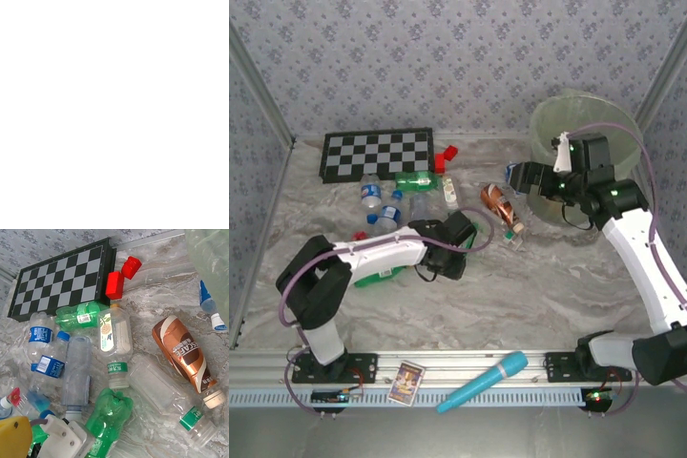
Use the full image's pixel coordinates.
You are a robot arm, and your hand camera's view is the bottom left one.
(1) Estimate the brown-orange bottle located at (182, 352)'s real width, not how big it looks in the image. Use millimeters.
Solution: About 50 mm.
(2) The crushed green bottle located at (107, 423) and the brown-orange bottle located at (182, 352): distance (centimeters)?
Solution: About 17.0 cm.
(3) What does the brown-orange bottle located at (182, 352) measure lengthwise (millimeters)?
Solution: About 163 mm.
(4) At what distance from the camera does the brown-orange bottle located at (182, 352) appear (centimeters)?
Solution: About 32.6 cm.
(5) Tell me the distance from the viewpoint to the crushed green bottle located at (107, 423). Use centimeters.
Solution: About 33.9 cm.
